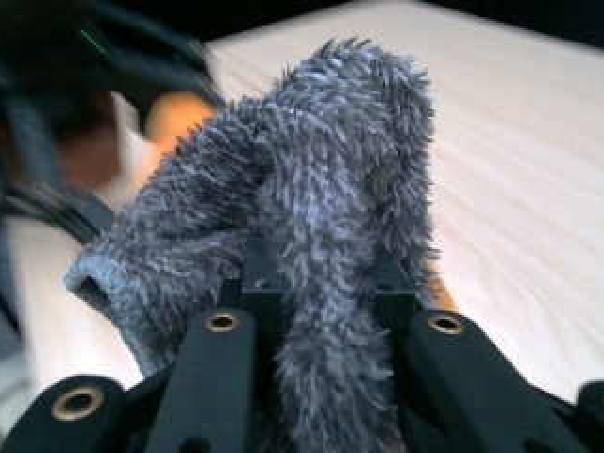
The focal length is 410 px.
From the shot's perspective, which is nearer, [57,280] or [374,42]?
[57,280]

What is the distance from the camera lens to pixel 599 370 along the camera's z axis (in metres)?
0.206

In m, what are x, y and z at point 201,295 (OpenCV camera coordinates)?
(-0.021, 0.014, 0.085)

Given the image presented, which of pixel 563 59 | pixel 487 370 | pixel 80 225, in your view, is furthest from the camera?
pixel 563 59

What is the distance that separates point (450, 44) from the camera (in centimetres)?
51.3

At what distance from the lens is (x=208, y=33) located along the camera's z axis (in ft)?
2.057

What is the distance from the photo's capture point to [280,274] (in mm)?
78

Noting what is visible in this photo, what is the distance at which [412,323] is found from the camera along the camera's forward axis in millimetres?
72

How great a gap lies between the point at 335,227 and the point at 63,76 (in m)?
0.158

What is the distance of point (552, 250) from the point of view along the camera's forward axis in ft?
0.865

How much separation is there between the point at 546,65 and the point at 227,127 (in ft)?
1.597

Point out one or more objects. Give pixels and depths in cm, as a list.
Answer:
- grey fuzzy sock (314,189): 8.0 cm

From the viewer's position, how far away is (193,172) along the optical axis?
3.49 inches

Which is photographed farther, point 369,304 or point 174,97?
point 174,97

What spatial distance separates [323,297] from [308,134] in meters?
0.032

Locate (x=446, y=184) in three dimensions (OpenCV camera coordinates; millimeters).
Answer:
(106, -32, 314)

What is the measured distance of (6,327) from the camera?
1029 mm

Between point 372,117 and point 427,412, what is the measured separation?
0.055 m
